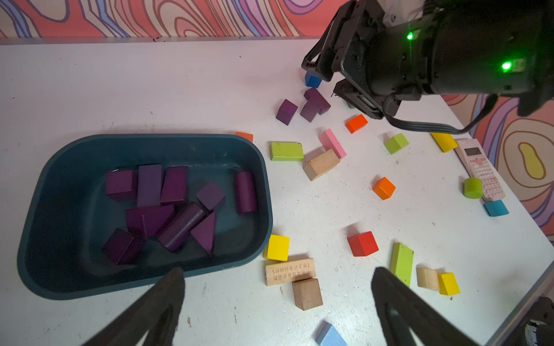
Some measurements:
How big is the sideways gap from the hand to the long purple brick at [172, 238], and which way? (in cm)
Left 13.1 centimeters
left/right distance from the fingertips to the teal storage bin at [74, 216]
(in cm)
Left 24.6 centimeters
How much distance separates the camera from the long purple brick at [172, 238]? (in cm)
24.0 centimeters
